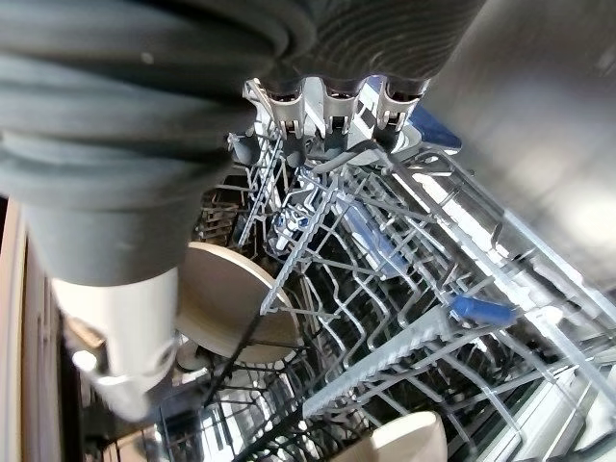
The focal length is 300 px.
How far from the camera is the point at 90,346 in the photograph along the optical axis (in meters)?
0.110

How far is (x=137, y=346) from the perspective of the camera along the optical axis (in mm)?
117

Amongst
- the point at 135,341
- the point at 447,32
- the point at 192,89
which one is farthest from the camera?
the point at 135,341

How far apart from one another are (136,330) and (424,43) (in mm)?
124

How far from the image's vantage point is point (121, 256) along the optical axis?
0.071 metres

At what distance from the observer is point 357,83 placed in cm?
12.3

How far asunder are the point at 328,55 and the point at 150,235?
66mm

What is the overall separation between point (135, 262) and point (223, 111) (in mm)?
42

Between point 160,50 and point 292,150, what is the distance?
0.134m

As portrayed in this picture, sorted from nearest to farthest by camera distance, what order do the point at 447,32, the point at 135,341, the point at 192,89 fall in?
1. the point at 192,89
2. the point at 447,32
3. the point at 135,341

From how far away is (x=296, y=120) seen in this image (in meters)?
0.155

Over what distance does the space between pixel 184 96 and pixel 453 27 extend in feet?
0.227

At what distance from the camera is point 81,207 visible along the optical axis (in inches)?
2.25

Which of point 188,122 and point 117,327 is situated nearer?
point 188,122

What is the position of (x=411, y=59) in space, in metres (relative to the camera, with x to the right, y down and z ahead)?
(0.033, -0.052, 0.084)

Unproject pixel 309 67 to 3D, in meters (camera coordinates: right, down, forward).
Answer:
(0.005, -0.052, 0.088)

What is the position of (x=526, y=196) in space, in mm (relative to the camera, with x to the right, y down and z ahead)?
(183, -39, 237)

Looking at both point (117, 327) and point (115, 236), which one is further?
point (117, 327)

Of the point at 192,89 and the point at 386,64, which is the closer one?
the point at 192,89

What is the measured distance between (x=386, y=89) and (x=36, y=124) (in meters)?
0.116

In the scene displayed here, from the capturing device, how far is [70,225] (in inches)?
2.42

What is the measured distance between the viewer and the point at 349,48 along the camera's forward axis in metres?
0.080

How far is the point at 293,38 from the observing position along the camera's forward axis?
6.7cm
